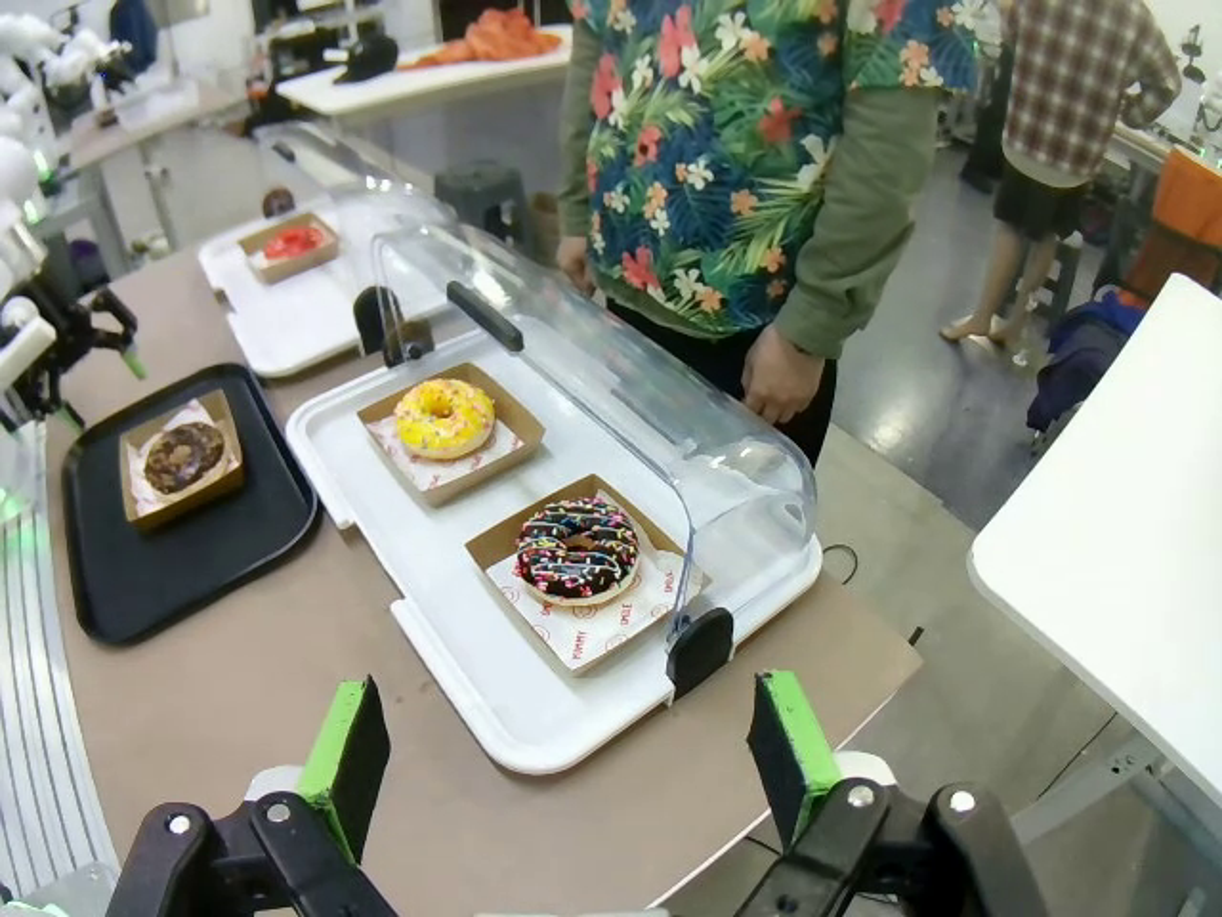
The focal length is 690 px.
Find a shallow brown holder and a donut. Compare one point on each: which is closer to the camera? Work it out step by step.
Shallow brown holder: at (210, 488), depth ≈ 58.2 cm
Donut: at (579, 553), depth ≈ 50.8 cm
Compare the depths: 50.8 < 58.2
Answer: donut
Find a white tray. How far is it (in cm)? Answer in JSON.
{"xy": [537, 717], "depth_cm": 45.0}
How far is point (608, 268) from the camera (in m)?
0.844
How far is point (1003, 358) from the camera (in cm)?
218.9
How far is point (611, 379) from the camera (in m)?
0.434
